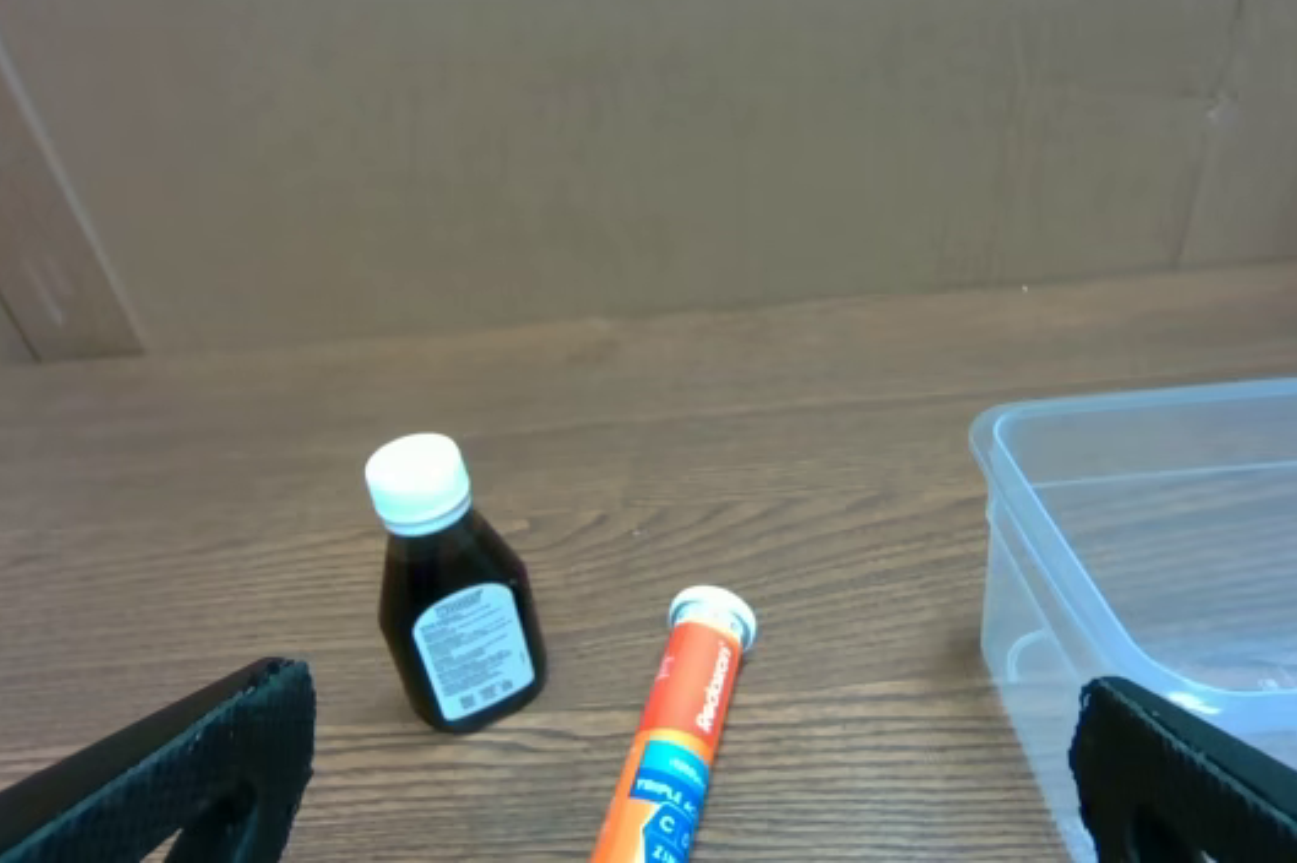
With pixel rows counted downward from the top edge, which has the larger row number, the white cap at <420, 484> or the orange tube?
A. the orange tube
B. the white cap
A
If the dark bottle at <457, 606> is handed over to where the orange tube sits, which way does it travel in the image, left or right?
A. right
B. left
A
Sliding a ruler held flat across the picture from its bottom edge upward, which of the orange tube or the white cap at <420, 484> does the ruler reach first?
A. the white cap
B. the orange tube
B
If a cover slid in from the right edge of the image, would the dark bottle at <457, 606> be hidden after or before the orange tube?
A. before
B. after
B
